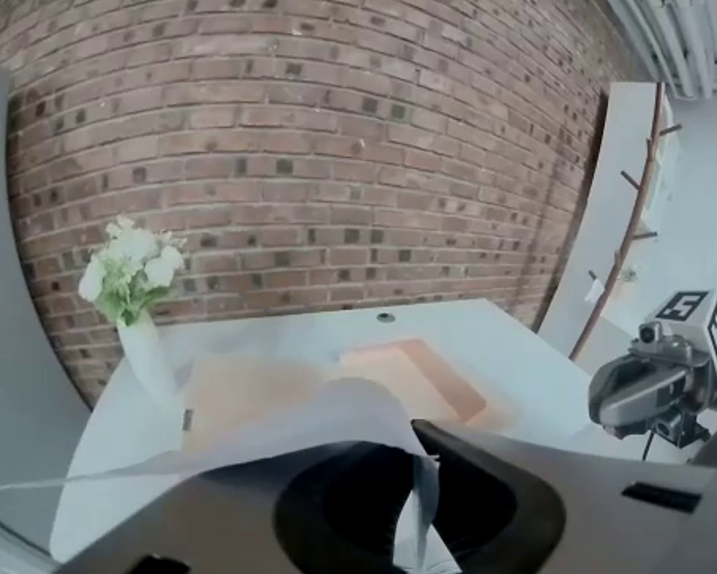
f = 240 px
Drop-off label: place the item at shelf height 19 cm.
- Of the spot at [281, 282] and the spot at [525, 427], is the latter farther from the camera?
- No
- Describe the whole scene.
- A white table stands against a red-brown brick wall, with a white vase of white flowers at its left and flat peach-orange items on its surface. Dark gripper parts and a thin, pale, sheet-like item fill the foreground. At the right are a grey mechanical device with a black-and-white marker and a wooden pole with pegs.
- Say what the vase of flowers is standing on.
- The vase of flowers is on the white table.
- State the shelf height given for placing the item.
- 19 cm
- Find the depth of the point at [401, 370]. Roughly is fine.
- Roughly 20 in
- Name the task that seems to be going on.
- Handling a thin, pale sheet over a table
